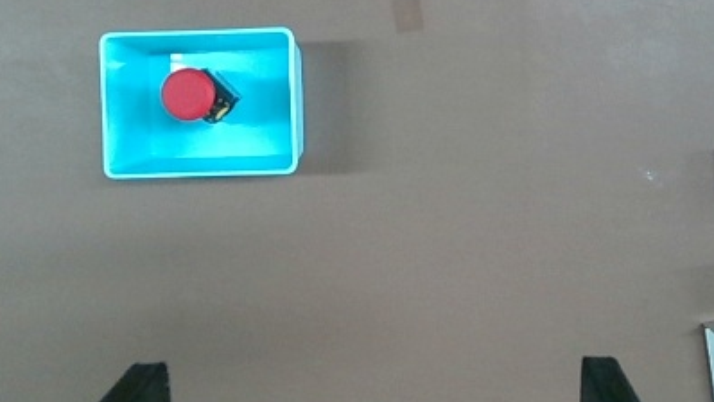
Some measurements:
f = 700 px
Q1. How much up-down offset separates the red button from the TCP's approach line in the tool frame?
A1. 51 millimetres up

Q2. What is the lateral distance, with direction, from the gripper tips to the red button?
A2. 158 millimetres left

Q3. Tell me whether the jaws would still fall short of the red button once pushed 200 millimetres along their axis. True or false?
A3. true

